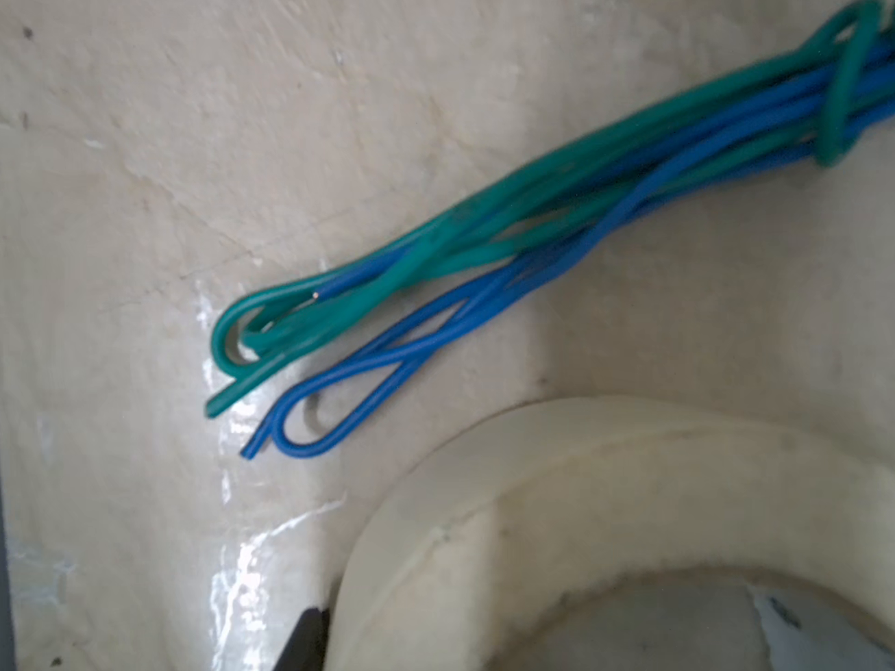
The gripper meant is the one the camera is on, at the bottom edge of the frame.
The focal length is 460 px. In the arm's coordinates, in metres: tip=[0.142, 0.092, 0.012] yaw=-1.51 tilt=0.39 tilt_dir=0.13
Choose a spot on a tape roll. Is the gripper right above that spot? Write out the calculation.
Tape roll: at (587, 496)
Going straight down, the gripper lands at: (388, 636)
Gap right in the picture ≈ 0.026 m
Gap up in the picture ≈ 0.038 m
Picture right, in the arm's axes = (cos(yaw), sin(yaw)) = (cos(-1.51), sin(-1.51)) = (0.061, -0.998)
Picture up, in the arm's axes = (-sin(yaw), cos(yaw)) = (0.998, 0.061)
Move = gap right * picture right + gap up * picture up = 0.026 * (0.061, -0.998) + 0.038 * (0.998, 0.061) = (0.040, -0.024) m
Target = tip + move = (0.142, 0.092) + (0.040, -0.024) = (0.182, 0.068) m
Distance to move = sqrt(0.040^2 + (-0.024)^2) = 0.047 m
Lined up (within 0.02 m)? 0.047 >= 0.02, so no
